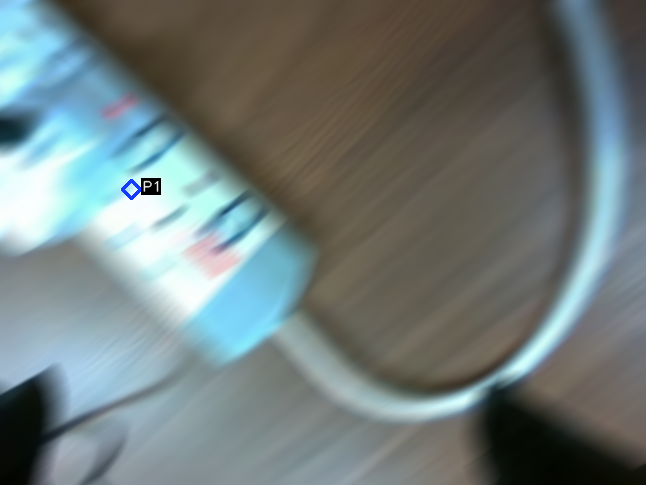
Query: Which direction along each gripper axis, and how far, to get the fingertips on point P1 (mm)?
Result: left: 67; up: 5; forward: 133
